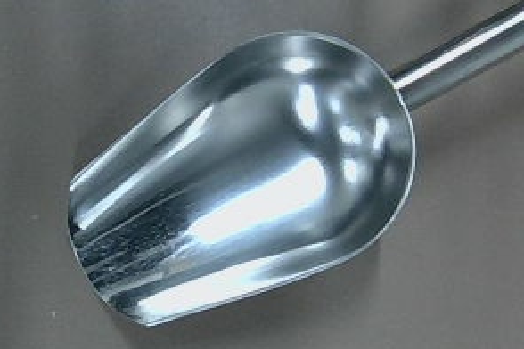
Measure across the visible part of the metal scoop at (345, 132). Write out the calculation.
True size ≈ 8.6 cm
Opposite edges: (310, 33), (382, 234)
Apparent size = √((382 - 310)² + (234 - 33)²) = 214 px
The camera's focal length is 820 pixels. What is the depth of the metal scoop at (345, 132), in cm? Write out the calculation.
Depth = focal length · true size / apparent size = 820 · 8.6 / 214 = 33.0 cm
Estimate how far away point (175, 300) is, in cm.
34.6
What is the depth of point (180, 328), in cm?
35.9
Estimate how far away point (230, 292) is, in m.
0.34
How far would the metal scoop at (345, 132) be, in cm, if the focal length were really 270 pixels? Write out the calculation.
Depth = focal length · true size / apparent size = 270 · 8.6 / 214 = 10.9 cm
